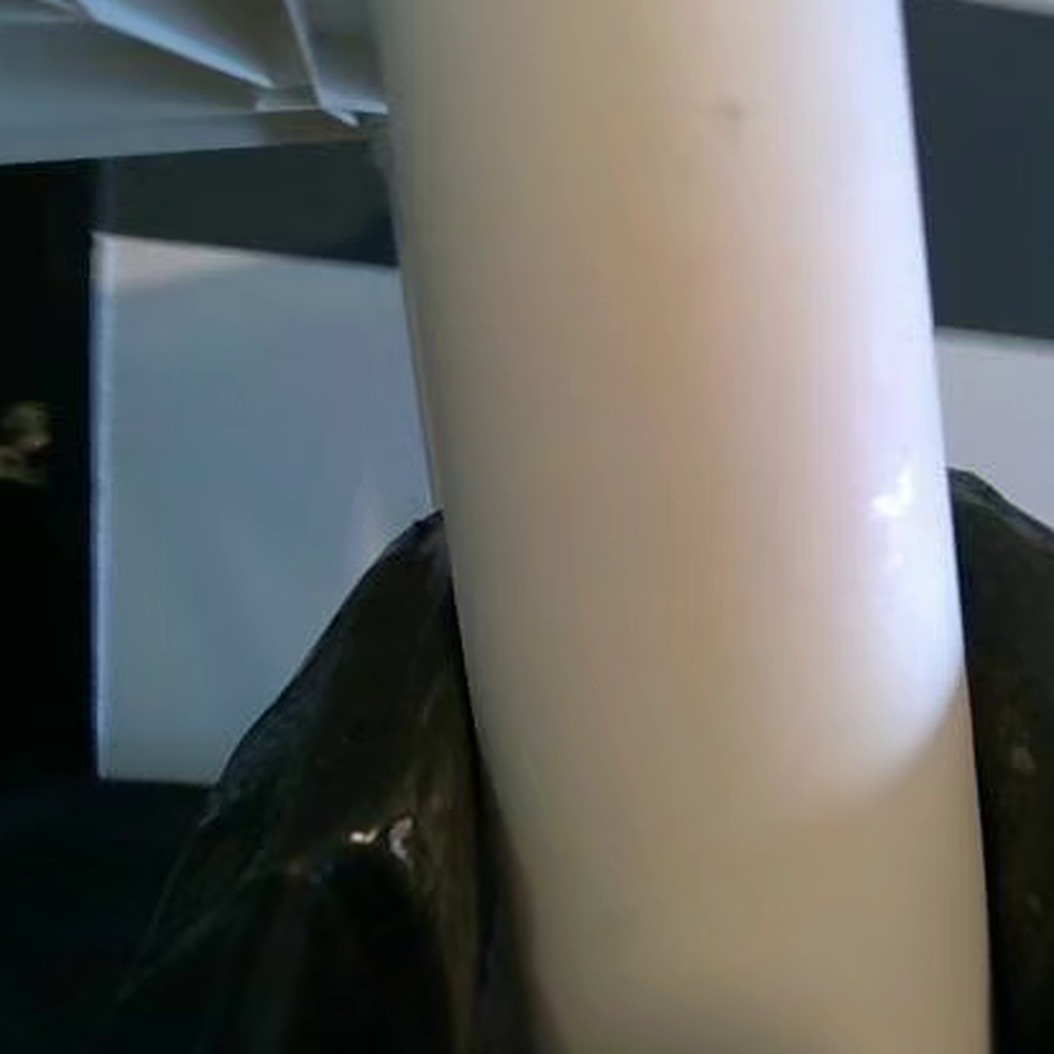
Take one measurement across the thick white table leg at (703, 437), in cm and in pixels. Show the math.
Physical size ≈ 3.3 cm
Endpoints: (440, 464), (937, 414)
Apparent size = √((937 - 440)² + (464 - 414)²) = 500 px
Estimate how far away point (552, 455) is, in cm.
6.4
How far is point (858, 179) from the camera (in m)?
0.064
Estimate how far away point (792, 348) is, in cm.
6.2
